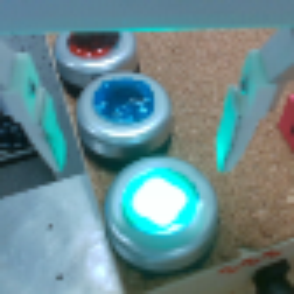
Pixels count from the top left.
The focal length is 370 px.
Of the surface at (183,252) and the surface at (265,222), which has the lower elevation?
the surface at (265,222)
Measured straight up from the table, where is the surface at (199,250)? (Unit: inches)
1.0 in
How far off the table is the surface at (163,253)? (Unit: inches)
1.2 in
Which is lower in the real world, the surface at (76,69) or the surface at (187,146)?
the surface at (187,146)
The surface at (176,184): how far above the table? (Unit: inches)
1.5 in
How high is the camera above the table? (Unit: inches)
8.8 in
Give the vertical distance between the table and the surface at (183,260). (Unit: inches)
1.0 in
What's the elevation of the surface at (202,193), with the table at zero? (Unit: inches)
1.4 in
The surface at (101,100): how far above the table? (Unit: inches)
1.7 in
